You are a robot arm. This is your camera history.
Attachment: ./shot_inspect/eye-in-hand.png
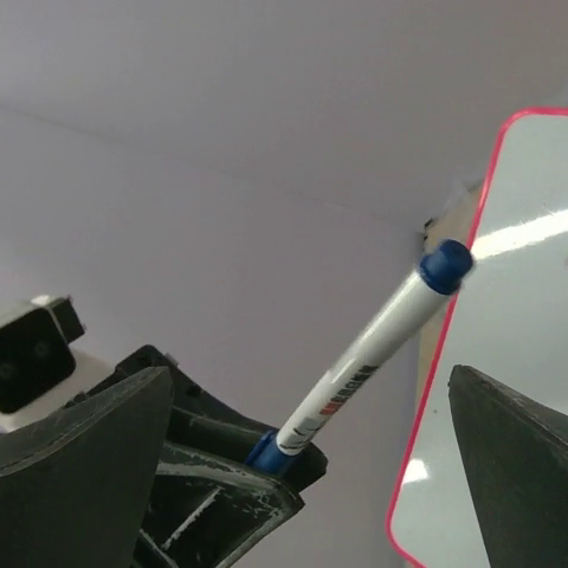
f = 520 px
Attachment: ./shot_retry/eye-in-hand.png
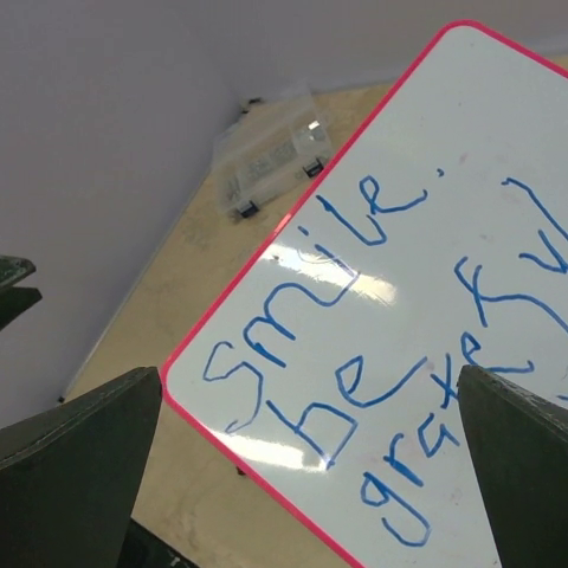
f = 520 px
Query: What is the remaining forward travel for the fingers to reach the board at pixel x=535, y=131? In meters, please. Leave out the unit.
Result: 0.299
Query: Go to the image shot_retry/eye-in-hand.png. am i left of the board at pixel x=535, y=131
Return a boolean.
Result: true
